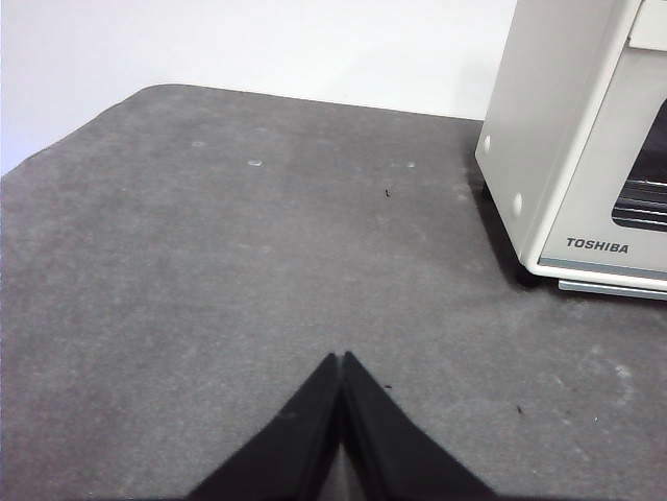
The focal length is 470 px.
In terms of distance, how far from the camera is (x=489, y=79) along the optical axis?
0.682m

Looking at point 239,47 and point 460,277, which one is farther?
point 239,47

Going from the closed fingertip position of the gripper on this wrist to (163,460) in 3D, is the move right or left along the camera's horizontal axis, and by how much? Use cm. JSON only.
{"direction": "left", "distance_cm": 8.5}

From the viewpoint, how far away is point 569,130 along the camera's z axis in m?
0.289

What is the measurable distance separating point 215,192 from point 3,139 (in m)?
0.546

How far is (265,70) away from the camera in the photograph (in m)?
0.693

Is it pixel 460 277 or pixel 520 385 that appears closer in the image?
pixel 520 385

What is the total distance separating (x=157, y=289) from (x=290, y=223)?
0.130 metres

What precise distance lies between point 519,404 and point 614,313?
0.133 metres

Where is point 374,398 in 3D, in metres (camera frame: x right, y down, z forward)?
(0.007, 0.029, 0.095)

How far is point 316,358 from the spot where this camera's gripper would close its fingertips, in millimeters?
168

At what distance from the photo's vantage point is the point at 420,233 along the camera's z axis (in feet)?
1.386

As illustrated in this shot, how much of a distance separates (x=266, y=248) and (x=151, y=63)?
0.471 metres

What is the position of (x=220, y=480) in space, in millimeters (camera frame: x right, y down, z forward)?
(-18, 35, 72)

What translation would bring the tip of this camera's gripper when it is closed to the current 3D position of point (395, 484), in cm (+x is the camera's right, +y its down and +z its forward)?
(0.7, 0.3, -5.6)

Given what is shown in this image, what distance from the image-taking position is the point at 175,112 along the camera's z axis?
0.620 m

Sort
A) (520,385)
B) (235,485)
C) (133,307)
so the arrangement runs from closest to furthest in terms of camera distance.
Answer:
(235,485) < (520,385) < (133,307)

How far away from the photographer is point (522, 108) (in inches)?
14.85

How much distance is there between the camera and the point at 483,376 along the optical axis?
0.288 m

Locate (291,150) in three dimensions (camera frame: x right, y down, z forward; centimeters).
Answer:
(-5.8, -11.7, 54.9)

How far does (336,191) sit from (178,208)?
0.151m

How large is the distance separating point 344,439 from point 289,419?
76 mm

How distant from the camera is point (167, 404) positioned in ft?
0.820

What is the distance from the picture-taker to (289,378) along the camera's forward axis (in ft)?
0.893

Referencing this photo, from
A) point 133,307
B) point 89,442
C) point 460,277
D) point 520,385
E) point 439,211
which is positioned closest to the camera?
point 89,442

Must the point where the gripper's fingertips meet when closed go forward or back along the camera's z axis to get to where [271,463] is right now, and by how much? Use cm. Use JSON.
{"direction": "back", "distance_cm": 4.9}

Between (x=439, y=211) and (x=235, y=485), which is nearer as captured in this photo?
(x=235, y=485)
